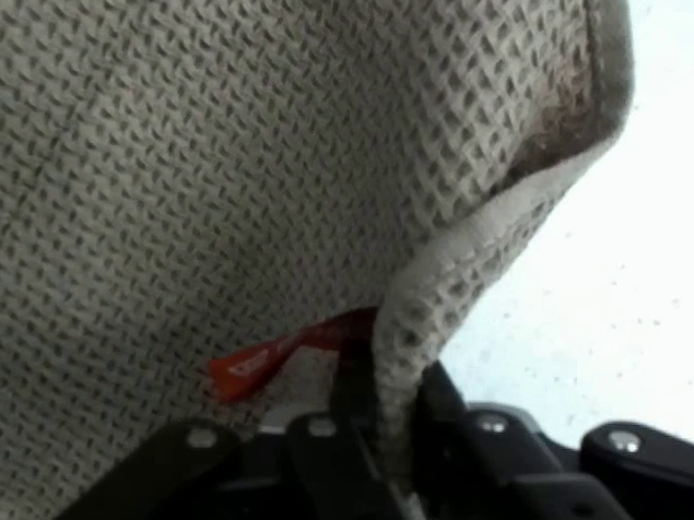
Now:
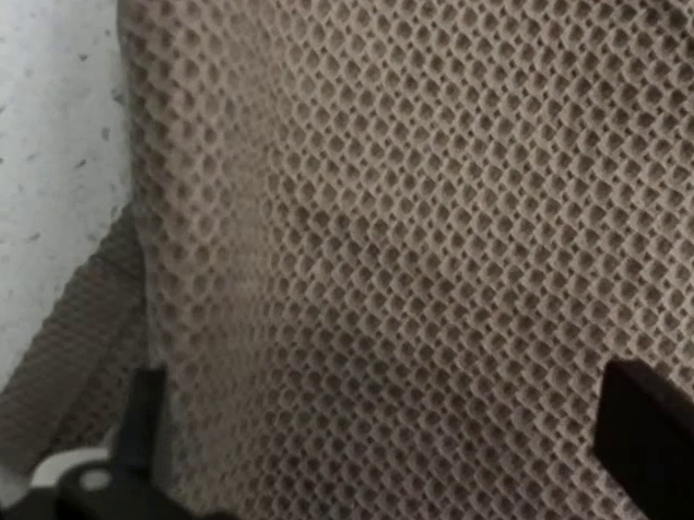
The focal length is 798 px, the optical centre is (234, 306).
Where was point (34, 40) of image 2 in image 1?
out of view
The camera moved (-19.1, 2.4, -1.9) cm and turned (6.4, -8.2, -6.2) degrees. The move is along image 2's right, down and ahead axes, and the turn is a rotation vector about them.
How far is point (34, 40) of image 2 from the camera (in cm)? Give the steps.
Same point in image 1: out of view, so can't triangulate
Depth by eye ~ 20.1 cm
